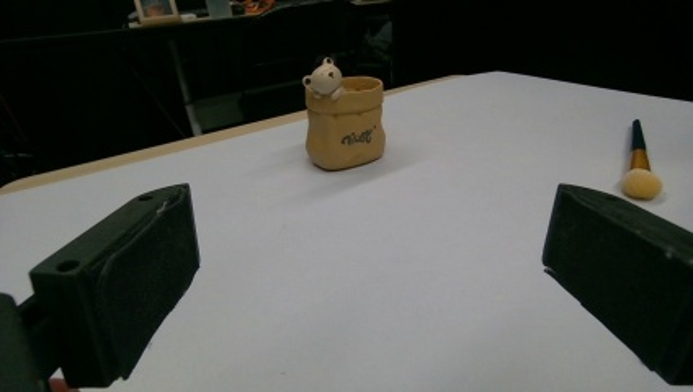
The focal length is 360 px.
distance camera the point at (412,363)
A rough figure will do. Roughly 0.17 meters from the viewpoint.
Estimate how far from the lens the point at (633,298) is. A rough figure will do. 0.07 meters, roughly.
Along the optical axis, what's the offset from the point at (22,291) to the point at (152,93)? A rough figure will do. Around 1.39 meters deeper.
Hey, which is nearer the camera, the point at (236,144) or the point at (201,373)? It's the point at (201,373).
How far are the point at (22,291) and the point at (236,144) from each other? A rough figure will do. Roughly 0.26 meters.
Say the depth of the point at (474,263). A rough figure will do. Maybe 0.23 meters.
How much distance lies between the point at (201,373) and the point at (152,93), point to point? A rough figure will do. ~1.75 meters
